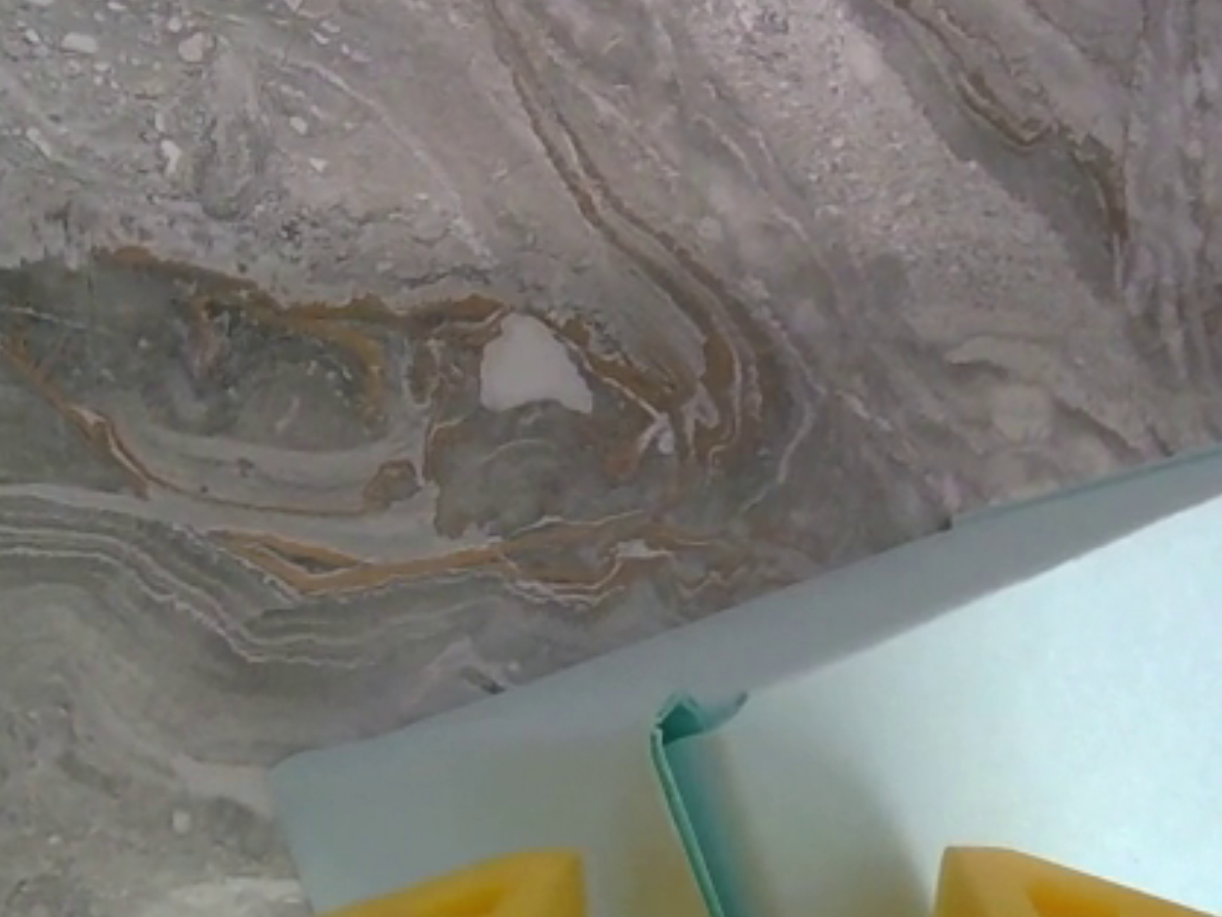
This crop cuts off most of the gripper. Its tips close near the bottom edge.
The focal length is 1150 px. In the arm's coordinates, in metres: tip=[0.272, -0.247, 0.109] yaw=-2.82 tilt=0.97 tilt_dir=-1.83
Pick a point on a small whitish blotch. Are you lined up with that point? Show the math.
Small whitish blotch: pixel (528, 367)
Going straight down, the gripper lands at: (763, 911)
Error right in the picture ≈ 0.022 m, ignoring height (the point only appears left of the landing spot because of the viewpoint)
Error up in the picture ≈ 0.084 m
Picture right, in the arm's axes = (cos(yaw), sin(yaw)) = (cos(-2.82), sin(-2.82)) = (-0.949, -0.316)
Picture up, in the arm's axes = (-sin(yaw), cos(yaw)) = (0.316, -0.949)
Move = error right · picture right + error up · picture up = 0.022 · (-0.949, -0.316) + 0.084 · (0.316, -0.949) = (0.006, -0.087) m
Target = tip + move = (0.272, -0.247) + (0.006, -0.087) = (0.278, -0.334) m
Distance to move = √(0.006² + (-0.087)²) = 0.087 m
Lined up (within 0.02 m)? 0.087 ≥ 0.02, so no
